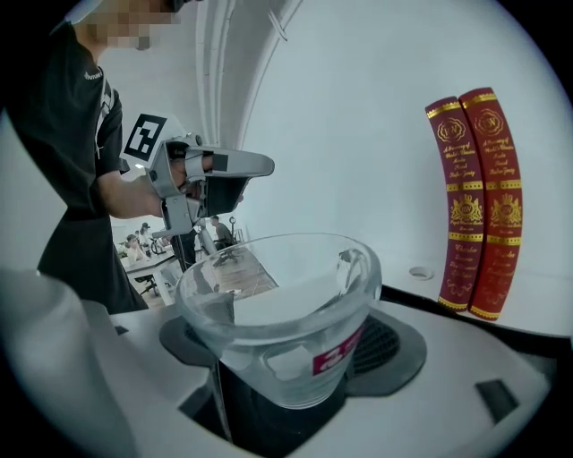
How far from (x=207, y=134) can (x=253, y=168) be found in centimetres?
291.4

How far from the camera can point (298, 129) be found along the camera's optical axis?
59.7cm

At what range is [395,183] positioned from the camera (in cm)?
29.2

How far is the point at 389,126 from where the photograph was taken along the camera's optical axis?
25.3 cm

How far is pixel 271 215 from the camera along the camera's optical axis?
125.2cm

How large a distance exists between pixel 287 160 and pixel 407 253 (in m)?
0.752

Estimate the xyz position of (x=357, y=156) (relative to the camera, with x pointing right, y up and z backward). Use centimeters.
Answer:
(22.4, 23.3, -37.2)

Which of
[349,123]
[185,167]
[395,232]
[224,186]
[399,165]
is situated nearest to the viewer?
[185,167]

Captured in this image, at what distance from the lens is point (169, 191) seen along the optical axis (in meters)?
0.131

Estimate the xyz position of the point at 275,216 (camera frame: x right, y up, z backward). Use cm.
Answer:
(-10.3, 11.8, -117.9)

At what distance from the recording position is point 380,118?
262 mm

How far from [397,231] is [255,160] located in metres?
0.389

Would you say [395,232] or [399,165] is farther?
[395,232]

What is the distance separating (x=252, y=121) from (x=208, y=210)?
1.583 metres

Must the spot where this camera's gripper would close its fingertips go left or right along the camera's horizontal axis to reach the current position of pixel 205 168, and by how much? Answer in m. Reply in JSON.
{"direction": "left", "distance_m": 0.090}

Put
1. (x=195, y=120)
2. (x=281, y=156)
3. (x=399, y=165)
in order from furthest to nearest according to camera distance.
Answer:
(x=195, y=120) → (x=281, y=156) → (x=399, y=165)

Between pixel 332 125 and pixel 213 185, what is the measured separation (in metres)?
0.484

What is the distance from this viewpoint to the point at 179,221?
15.3 cm

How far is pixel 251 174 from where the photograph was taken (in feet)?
0.527

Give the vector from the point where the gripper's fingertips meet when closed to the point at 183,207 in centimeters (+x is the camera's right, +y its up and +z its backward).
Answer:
(-12.8, 8.2, -4.3)

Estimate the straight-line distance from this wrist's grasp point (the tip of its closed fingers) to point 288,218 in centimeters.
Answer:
84.7

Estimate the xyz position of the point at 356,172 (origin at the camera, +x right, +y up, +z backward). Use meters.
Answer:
(0.225, 0.189, -0.392)

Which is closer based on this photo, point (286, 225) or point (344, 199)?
point (344, 199)

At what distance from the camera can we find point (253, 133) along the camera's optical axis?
125.4 cm

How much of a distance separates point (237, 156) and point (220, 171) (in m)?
0.027
